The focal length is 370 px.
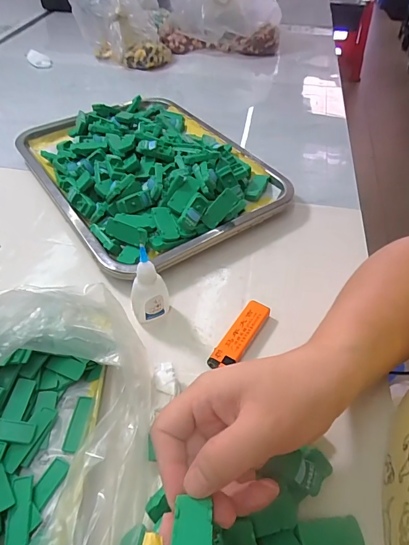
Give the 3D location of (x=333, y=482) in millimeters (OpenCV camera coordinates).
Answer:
(94, 153, 267)

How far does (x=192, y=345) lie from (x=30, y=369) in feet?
0.455

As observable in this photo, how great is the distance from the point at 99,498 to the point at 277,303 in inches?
9.08

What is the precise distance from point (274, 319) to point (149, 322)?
0.122 meters

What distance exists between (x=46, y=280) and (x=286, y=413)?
0.996 ft

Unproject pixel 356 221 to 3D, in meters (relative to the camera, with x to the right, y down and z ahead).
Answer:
(0.195, -0.065, 0.470)

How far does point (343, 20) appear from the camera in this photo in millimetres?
1851

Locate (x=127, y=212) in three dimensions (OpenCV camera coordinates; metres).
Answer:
(-0.088, -0.068, 0.420)

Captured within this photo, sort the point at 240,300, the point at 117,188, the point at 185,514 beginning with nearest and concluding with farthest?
the point at 185,514
the point at 240,300
the point at 117,188

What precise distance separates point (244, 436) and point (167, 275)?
224 mm

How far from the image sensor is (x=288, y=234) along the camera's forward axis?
449 mm

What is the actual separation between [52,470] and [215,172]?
1.126 ft

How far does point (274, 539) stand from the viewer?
0.736 ft

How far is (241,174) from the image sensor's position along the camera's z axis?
1.503 feet

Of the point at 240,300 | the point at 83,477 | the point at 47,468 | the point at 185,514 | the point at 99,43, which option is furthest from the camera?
the point at 99,43

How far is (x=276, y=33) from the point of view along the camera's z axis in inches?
32.55

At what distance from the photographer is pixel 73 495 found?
230 mm

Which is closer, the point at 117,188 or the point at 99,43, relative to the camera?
the point at 117,188

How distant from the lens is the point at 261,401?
0.645ft

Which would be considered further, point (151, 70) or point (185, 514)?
point (151, 70)

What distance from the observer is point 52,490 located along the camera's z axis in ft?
0.835

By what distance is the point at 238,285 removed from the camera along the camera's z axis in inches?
15.42

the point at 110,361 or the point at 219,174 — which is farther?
the point at 219,174
